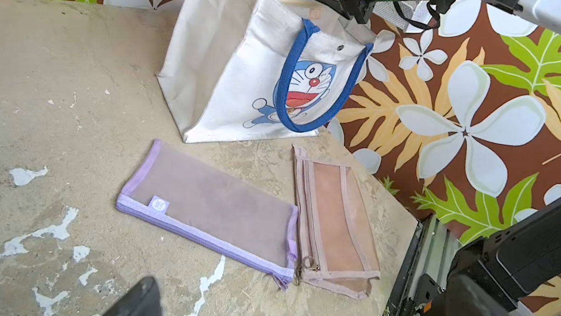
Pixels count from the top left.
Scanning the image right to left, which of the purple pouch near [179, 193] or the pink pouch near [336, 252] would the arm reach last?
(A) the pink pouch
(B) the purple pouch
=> (B)
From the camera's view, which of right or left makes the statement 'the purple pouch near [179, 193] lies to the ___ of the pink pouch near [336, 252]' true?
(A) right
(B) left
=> (B)
